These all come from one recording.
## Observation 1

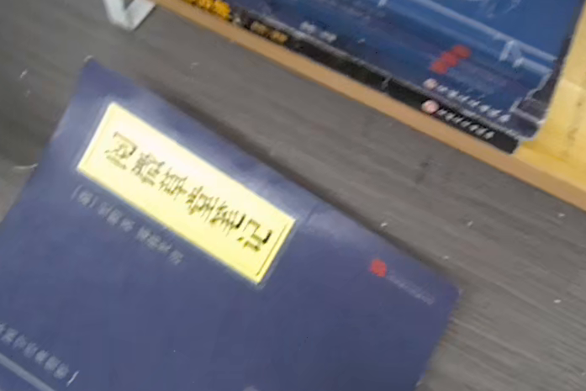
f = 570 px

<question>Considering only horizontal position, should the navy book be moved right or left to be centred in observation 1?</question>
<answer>right</answer>
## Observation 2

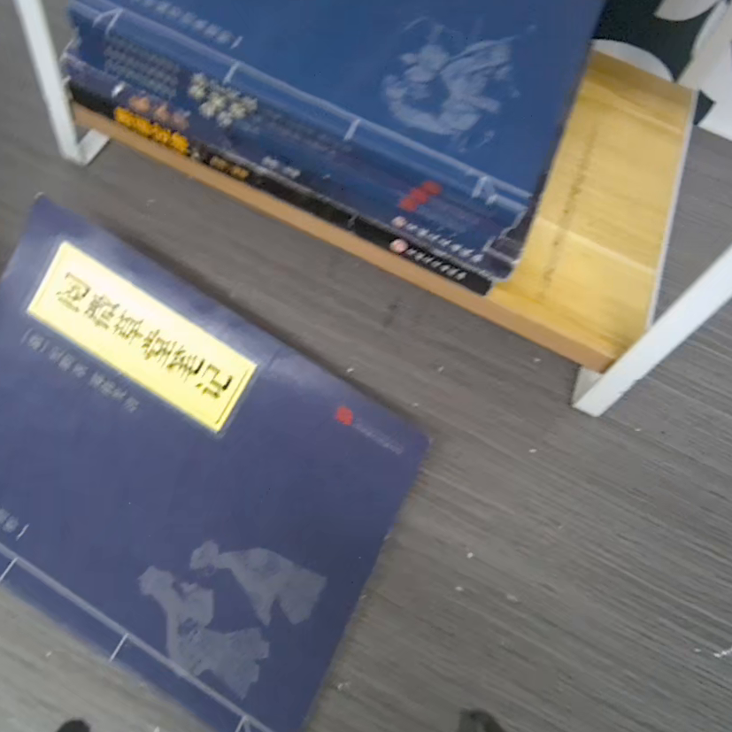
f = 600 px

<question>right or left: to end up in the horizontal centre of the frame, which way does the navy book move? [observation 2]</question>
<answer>right</answer>
